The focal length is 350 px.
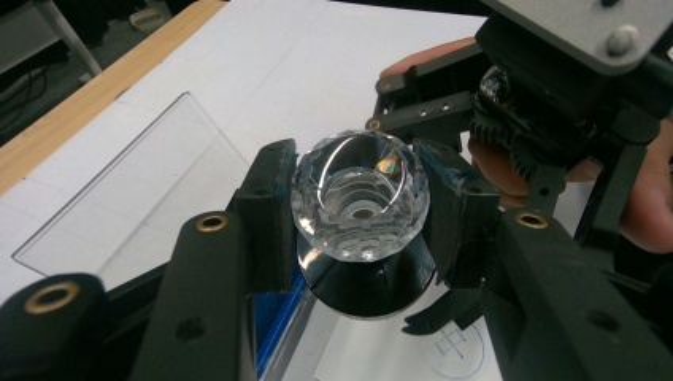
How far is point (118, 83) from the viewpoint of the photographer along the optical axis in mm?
429

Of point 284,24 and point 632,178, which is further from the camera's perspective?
point 284,24

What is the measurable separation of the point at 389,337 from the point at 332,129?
7.71 inches

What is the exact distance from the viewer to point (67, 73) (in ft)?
5.264

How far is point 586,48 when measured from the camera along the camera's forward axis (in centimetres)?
10.9

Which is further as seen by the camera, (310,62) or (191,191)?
(310,62)

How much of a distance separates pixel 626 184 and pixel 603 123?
27 mm

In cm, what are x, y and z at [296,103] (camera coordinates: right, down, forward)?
(-4.3, -9.2, 36.4)

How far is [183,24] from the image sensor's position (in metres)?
0.504

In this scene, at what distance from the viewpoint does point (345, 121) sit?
0.341m

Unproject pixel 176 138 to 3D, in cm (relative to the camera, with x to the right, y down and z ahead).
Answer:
(-11.0, -3.6, 23.6)

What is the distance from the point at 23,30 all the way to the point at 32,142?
1354 millimetres

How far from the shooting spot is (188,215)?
288 mm

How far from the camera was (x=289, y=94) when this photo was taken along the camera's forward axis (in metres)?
0.373

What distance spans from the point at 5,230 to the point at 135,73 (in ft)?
0.771

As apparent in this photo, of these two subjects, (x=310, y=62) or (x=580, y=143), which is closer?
(x=580, y=143)

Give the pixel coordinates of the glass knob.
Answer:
(361, 194)

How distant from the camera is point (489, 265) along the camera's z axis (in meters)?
0.079
